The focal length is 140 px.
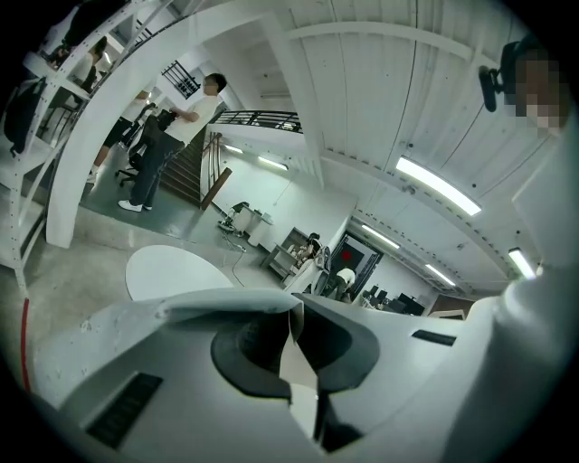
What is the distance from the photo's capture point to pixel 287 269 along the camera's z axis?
317.3cm

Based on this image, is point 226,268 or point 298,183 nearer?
point 226,268

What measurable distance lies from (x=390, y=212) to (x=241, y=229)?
12.611 ft

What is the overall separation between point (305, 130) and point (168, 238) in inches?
96.94

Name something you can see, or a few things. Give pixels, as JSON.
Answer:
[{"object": "cloth", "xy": [300, 373]}]

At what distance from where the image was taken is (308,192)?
370.7cm

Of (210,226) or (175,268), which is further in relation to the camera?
(210,226)

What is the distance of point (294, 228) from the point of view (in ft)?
11.364

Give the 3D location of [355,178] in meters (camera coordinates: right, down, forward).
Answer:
(1.452, -1.078, 2.700)

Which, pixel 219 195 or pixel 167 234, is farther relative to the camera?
pixel 219 195

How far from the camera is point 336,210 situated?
10.985 feet

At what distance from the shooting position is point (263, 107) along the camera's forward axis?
5883 millimetres

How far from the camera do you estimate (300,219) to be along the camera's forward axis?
3538 millimetres

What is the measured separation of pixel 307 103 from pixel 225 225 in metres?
2.837

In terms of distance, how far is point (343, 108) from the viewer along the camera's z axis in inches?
56.56

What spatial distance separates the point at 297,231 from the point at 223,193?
10.455ft

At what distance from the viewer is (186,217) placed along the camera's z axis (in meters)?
2.050

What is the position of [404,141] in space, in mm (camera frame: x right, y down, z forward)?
(1506, -1122, 1265)
